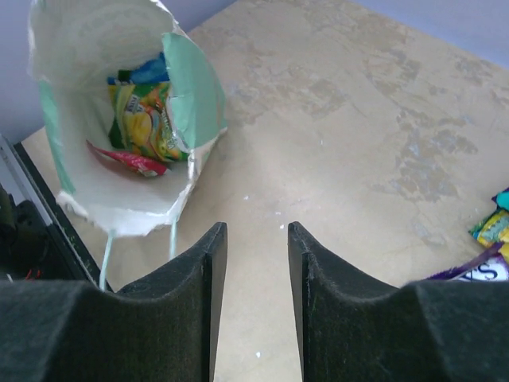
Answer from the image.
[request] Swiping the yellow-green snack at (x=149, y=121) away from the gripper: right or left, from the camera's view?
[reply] left
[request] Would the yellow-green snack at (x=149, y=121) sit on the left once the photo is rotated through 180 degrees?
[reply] no
